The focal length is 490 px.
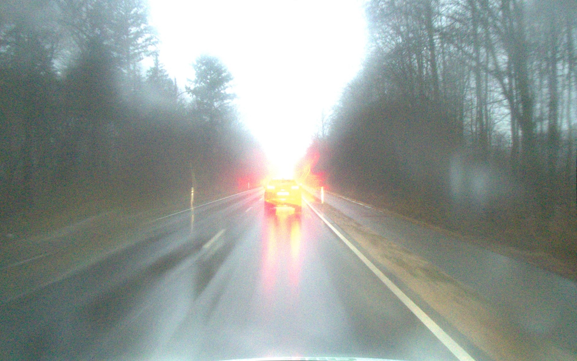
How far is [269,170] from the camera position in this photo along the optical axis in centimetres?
2163

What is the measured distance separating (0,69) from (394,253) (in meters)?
21.1

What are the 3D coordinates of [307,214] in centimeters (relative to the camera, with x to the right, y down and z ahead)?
(65, 158, 2156)

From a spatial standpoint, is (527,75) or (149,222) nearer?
(149,222)

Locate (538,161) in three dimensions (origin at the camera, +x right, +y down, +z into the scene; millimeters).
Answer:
(10769, -690, 21273)

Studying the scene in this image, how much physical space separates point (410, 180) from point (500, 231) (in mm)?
14827

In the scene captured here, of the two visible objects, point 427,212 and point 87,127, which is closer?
point 87,127

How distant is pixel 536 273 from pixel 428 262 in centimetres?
192

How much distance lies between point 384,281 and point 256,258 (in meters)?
2.74

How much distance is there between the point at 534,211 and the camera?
57.3ft

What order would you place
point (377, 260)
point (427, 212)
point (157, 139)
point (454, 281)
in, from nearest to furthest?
point (454, 281) → point (377, 260) → point (427, 212) → point (157, 139)

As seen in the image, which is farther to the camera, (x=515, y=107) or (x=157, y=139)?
(x=157, y=139)

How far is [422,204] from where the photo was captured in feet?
108

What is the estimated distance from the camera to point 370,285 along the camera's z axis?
274 inches

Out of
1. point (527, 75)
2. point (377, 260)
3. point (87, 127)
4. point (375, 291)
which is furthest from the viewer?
point (87, 127)

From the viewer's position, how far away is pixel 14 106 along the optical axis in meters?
21.7

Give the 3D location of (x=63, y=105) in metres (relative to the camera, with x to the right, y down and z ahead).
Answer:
(-10.25, -3.05, 21.68)

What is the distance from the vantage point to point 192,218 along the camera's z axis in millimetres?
32059

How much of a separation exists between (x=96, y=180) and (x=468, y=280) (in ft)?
125

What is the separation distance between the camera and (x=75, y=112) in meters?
23.6

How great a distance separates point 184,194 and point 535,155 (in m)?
21.0

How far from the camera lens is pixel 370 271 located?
8.70m

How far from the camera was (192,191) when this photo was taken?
32151 mm
